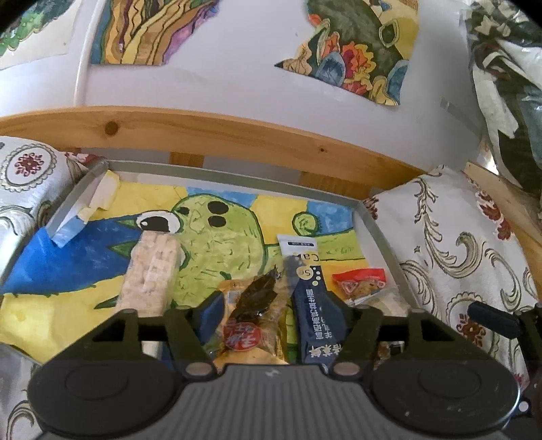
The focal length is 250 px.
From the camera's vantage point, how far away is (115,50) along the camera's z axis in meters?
0.231

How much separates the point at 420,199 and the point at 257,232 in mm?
210

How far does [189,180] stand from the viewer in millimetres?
289

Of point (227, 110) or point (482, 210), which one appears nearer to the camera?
point (482, 210)

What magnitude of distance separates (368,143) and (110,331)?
17.81 inches

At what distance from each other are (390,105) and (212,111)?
0.309 metres

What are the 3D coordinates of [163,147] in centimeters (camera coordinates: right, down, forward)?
(-13.6, -11.0, 27.7)

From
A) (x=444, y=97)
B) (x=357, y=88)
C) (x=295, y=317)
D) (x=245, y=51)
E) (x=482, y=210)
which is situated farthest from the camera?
(x=444, y=97)

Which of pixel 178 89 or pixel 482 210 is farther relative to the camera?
pixel 178 89

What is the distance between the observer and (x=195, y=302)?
0.632ft

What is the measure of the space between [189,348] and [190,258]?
0.542 ft

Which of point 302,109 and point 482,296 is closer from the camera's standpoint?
point 482,296

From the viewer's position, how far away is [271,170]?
1.061 feet

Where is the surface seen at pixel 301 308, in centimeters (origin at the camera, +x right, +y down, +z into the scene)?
(2.3, 6.1, 20.3)

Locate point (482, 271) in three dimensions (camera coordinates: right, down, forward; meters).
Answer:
(0.224, 0.038, 0.198)

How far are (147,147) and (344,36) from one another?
0.341m

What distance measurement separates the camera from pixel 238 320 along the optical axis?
0.556ft

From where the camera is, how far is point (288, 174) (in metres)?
0.332

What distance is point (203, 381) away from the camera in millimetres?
52

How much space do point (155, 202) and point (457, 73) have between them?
63.1cm

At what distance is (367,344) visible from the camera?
0.234 feet

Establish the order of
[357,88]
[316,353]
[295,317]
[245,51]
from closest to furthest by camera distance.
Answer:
1. [316,353]
2. [295,317]
3. [245,51]
4. [357,88]

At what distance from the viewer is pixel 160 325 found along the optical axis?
90mm
